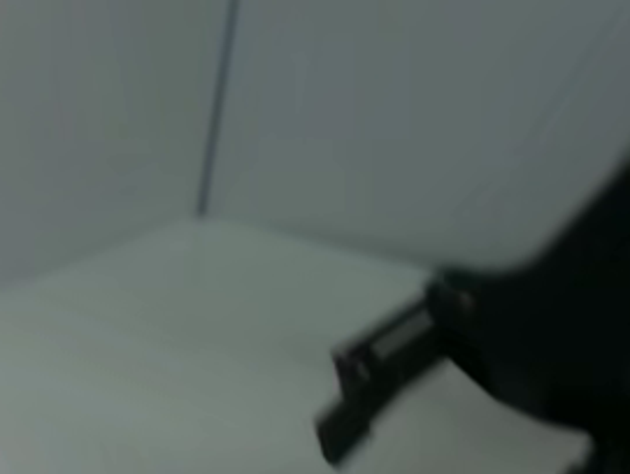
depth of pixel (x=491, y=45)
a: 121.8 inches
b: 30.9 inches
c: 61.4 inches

b

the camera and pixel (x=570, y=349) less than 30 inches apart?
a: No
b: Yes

b

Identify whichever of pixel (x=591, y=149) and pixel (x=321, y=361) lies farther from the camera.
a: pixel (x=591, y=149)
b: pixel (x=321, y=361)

a

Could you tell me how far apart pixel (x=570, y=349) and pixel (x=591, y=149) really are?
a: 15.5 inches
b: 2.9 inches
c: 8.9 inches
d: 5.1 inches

a

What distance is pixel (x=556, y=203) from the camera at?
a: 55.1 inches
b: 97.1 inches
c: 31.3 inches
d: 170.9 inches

c

